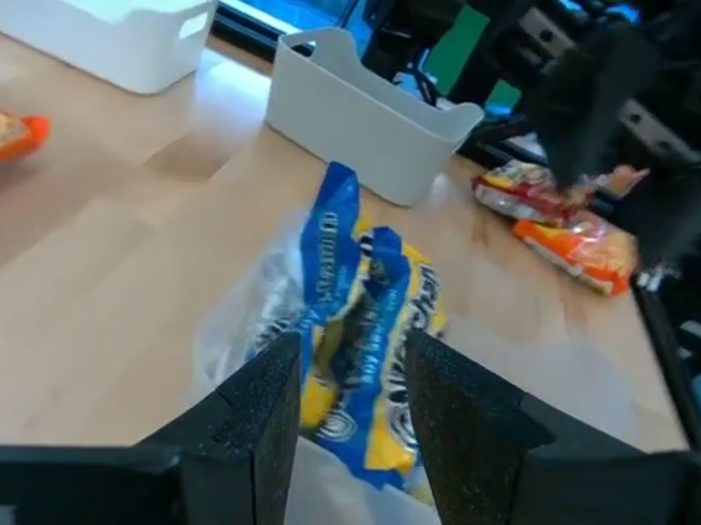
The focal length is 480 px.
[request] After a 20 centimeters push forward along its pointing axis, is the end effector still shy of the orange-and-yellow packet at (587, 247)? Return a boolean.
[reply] True
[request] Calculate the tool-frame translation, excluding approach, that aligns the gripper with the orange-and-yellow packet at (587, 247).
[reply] 26.6 centimeters right, 8.6 centimeters down.
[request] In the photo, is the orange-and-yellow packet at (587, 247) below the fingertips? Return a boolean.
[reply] False.
